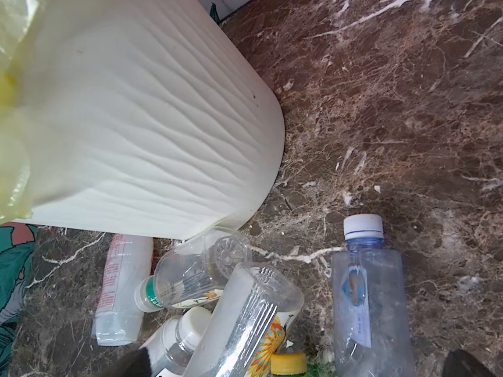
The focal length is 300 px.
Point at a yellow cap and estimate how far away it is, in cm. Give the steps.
Position in the image: (287, 364)
Edges: (271, 369), (306, 368)
Size in the image = sqrt((306 - 271)^2 + (369 - 368)^2) = 35 px
Real size ≈ 2.9 cm
Distance = focal length * real size / size in the image = 300 * 2.9 / 35 = 24.9 cm
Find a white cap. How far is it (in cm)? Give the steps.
Position in the image: (363, 225)
Edges: (344, 227), (382, 225)
Size in the image = sqrt((382 - 344)^2 + (227 - 225)^2) = 38 px
Real size ≈ 3.1 cm
Distance = focal length * real size / size in the image = 300 * 3.1 / 38 = 24.5 cm
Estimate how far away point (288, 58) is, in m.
0.387
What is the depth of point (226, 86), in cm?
26.2
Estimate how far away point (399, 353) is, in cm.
20.4
